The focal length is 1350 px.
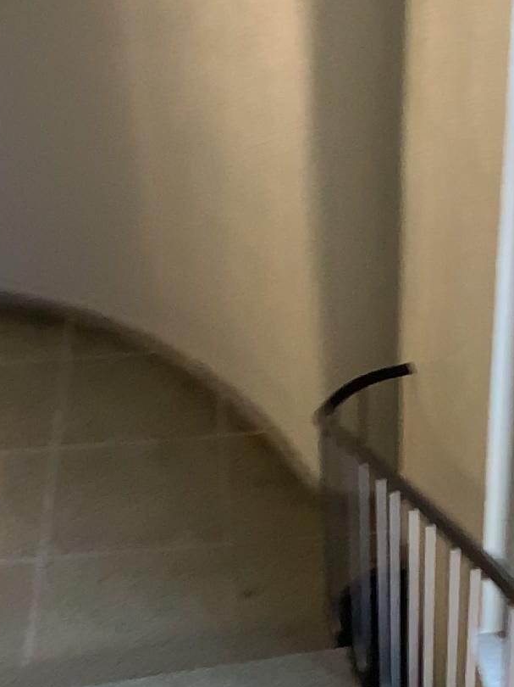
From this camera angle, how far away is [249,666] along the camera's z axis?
4.35 metres

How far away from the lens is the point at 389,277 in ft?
16.3

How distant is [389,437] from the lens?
480 cm

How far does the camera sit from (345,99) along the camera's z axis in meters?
4.50

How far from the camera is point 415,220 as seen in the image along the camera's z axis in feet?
14.6

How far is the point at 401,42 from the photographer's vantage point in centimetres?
431

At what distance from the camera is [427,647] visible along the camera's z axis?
129 inches

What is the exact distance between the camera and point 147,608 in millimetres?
4924
